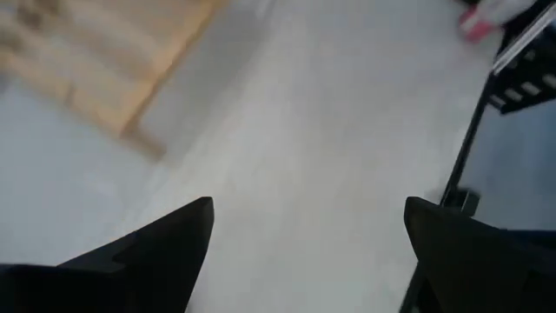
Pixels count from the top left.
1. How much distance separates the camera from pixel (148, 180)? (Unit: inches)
17 in.
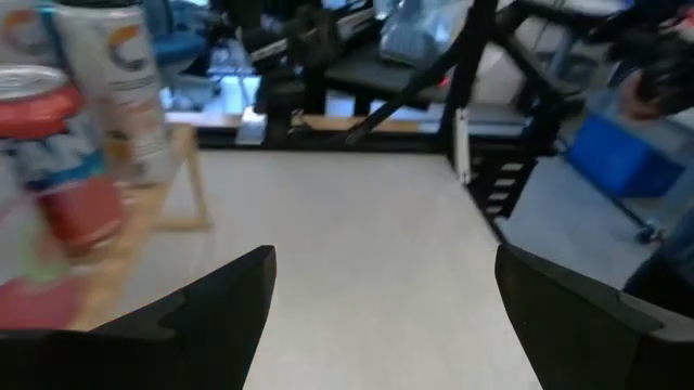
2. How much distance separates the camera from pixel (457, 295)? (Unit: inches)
19 in.
